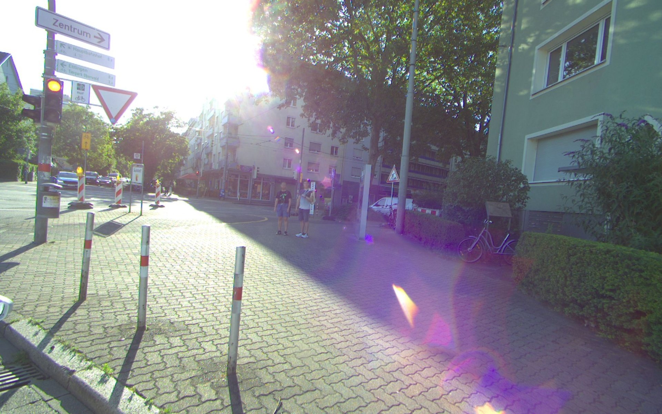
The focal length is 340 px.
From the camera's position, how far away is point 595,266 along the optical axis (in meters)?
4.13

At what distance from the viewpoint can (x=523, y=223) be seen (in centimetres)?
894

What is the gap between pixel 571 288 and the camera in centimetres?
456

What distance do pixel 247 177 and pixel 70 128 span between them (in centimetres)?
5120

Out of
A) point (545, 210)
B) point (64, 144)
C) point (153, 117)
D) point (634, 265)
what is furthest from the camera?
point (64, 144)

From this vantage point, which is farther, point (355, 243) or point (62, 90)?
point (355, 243)

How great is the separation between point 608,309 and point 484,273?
11.8 feet

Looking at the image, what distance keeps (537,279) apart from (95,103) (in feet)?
29.5

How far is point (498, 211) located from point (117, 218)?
38.4ft

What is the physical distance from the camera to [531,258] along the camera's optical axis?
217 inches

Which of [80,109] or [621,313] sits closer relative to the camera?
[621,313]

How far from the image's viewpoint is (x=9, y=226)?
851 centimetres

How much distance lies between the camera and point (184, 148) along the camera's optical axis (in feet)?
133

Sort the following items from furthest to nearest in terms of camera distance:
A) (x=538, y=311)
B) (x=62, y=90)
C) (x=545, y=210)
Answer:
(x=545, y=210) → (x=62, y=90) → (x=538, y=311)

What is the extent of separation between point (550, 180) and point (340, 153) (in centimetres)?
4051

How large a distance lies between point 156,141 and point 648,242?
50.2 m

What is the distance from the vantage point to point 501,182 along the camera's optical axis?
30.0 feet

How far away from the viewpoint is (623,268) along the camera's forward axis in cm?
374

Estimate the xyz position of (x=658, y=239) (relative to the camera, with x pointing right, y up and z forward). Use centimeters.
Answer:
(427, -29, 446)

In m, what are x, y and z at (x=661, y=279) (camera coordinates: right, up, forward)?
(3.23, -0.59, 3.34)

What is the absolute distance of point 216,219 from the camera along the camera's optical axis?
14250mm

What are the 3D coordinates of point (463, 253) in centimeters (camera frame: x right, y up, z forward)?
(341, -92, 882)

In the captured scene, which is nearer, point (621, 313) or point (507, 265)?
point (621, 313)
